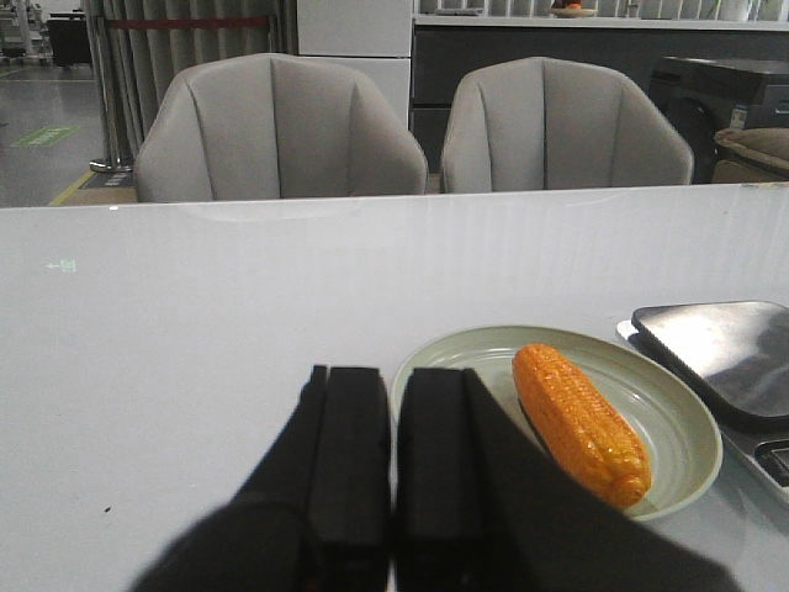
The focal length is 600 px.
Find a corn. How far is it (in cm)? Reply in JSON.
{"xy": [584, 432], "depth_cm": 33.5}
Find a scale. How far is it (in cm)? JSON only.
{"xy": [727, 348], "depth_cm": 43.0}
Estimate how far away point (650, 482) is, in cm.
31.9
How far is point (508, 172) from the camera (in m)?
1.203
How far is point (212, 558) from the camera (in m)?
0.063
